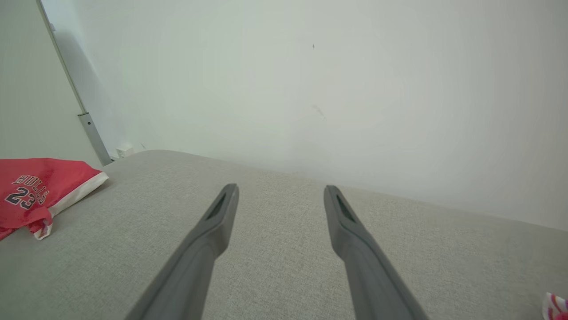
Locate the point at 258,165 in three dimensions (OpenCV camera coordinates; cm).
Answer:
(-8.4, -4.6, 81.5)

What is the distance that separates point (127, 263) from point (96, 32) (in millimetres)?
1077

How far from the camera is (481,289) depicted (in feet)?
0.749

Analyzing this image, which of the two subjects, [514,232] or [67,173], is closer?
[514,232]

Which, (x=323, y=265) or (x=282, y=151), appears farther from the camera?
(x=282, y=151)

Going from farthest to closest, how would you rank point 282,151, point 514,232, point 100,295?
point 282,151
point 514,232
point 100,295

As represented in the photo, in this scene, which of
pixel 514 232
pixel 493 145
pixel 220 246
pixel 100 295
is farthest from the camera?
pixel 493 145

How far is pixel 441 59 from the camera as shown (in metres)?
0.450

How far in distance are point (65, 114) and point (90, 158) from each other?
0.714 feet

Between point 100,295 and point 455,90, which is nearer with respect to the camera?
point 100,295

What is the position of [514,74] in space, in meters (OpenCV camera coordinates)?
(0.482, -0.213, 0.407)

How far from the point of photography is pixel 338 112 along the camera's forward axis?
600 mm

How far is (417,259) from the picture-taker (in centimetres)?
26.5

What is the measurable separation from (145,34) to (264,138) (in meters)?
0.571

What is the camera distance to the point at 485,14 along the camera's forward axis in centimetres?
38.6

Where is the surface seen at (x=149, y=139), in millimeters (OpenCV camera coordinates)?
(-645, -186, 1049)

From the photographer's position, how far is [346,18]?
1.605 feet

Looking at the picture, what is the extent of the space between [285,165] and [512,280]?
61.9cm

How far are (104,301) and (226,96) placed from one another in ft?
2.140

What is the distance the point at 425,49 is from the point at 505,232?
0.395 metres

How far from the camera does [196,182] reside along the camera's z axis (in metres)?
0.435

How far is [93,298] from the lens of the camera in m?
0.239

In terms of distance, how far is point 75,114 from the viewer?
926mm
